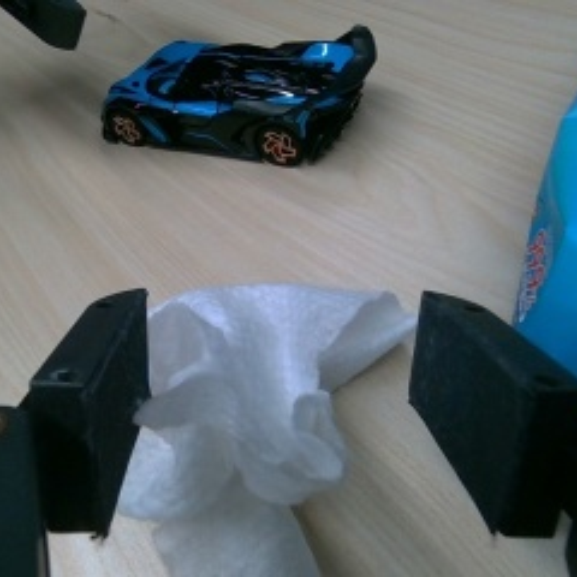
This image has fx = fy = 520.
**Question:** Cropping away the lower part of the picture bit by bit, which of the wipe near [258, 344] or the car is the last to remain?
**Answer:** The car

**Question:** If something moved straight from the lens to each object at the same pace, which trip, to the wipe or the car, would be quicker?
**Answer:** The wipe

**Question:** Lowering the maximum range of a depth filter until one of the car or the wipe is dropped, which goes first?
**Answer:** The car

